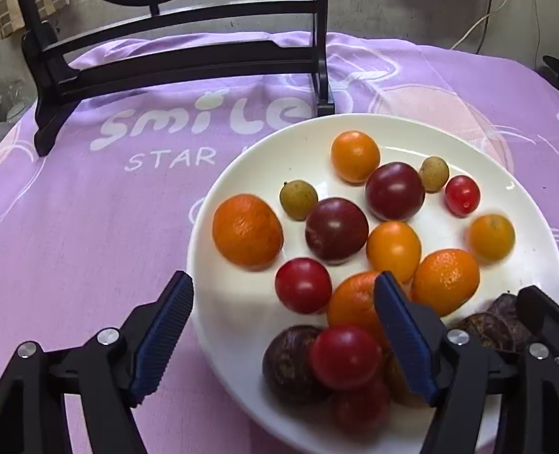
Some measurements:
Prompt: I want to know how far the spot at pixel (411,368) is from the camera. I need it in inches.
Response: 2.9 in

Prompt: I want to know how far the spot at pixel (191,447) is from the camera. I need it in inches.
Response: 5.2 in

Prompt: I want to know how far the spot at pixel (73,184) is from the camera. I need it in inches.
Response: 9.4 in

Prompt: I want to know how far the spot at pixel (358,340) is from the camera. I need it in inches.
Response: 4.5 in

Prompt: I want to know how far the spot at pixel (514,311) is from the camera. I need it in inches.
Response: 5.3 in

Prompt: I want to know how far the spot at pixel (331,406) is from the camera. I need it in inches.
Response: 4.8 in

Prompt: What is the distance between the spot at pixel (191,447) and the spot at pixel (331,406), measured point to point (inches)?
Response: 3.3 in

